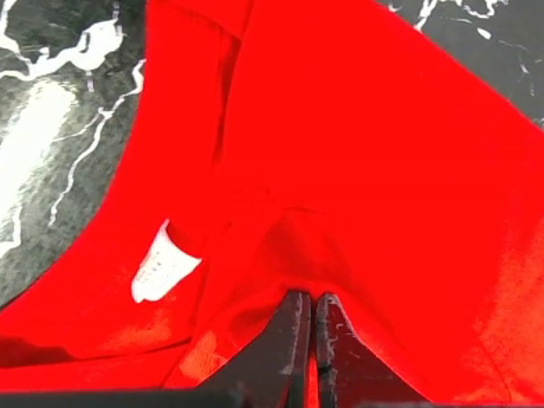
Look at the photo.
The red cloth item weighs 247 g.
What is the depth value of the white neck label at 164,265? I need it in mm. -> I'd say 204 mm.
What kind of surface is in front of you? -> A dark, shiny marble-patterned surface with white veins
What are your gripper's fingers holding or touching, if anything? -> Red fabric, it appears
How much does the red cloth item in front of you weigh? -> 247 g
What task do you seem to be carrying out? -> You seem to be handling or folding a red garment.
